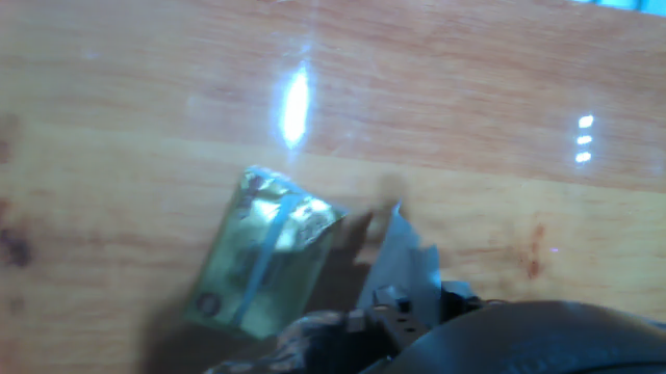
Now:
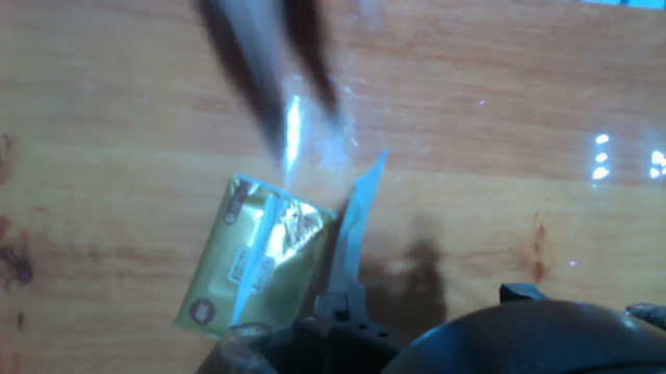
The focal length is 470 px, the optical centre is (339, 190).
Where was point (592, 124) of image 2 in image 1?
[598, 129]
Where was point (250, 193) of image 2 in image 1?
[263, 188]
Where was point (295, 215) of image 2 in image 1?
[307, 211]
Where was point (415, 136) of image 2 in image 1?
[426, 133]
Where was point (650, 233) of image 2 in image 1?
[644, 237]
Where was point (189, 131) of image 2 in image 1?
[198, 117]
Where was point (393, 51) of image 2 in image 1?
[409, 45]
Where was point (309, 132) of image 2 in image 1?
[323, 125]
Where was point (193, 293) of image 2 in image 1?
[201, 284]
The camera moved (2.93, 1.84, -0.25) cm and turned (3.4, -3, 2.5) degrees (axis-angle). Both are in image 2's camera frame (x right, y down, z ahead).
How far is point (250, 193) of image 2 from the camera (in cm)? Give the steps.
Match in image 1: (263, 188)
Lens distortion: small
With the camera's turn undone = (263, 188) rotated by (-3.4, 3, -2.5) degrees = (289, 219)
Parallax in x = 289 − 250 = 39 px
Pixels from centre = 289 − 339 = -50 px
Depth = (focal length × move right − pixels from centre × move ahead) / parallax = (470 × 2.93 − (-50) × (-0.25)) / 39 = (1377.1 − 12.5) / 39 = 1364.6 / 39 = 35.0 cm
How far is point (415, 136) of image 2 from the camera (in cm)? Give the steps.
Match in image 1: (426, 133)
Lens distortion: small
With the camera's turn undone = (426, 133) rotated by (-3.4, 3, -2.5) degrees = (449, 156)
Parallax in x = 449 − 415 = 34 px
Pixels from centre = 449 − 339 = 110 px
Depth = (focal length × move right − pixels from centre × move ahead) / parallax = (470 × 2.93 − 110 × (-0.25)) / 34 = (1377.1 − (-27.5)) / 34 = 1404.6 / 34 = 41.3 cm
